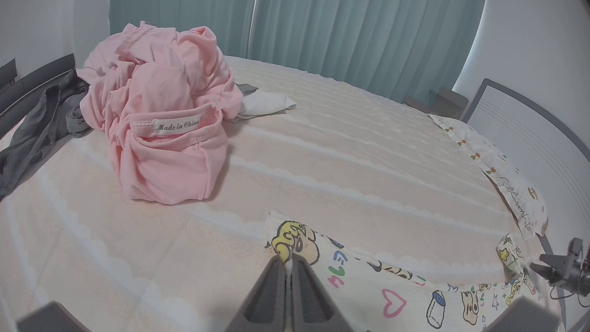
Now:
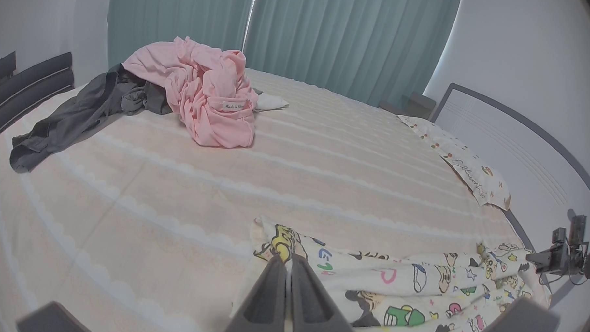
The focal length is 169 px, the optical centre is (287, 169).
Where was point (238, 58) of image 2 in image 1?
[205, 39]
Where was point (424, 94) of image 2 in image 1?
[454, 89]
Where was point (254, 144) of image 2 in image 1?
[220, 192]
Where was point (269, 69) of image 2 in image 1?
[279, 61]
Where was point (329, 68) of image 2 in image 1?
[347, 59]
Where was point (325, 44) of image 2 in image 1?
[342, 32]
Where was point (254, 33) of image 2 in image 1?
[262, 23]
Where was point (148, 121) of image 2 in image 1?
[89, 148]
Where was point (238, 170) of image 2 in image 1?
[174, 263]
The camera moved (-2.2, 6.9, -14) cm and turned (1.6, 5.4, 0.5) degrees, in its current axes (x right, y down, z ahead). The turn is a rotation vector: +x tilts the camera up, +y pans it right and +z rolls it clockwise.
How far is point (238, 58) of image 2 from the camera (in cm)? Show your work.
Match in image 1: (205, 39)
Lens distortion: too large to triangulate
Depth ≈ 29.6 cm
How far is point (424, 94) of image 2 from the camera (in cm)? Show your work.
Match in image 1: (454, 89)
Lens distortion: too large to triangulate
Depth ≈ 122.1 cm
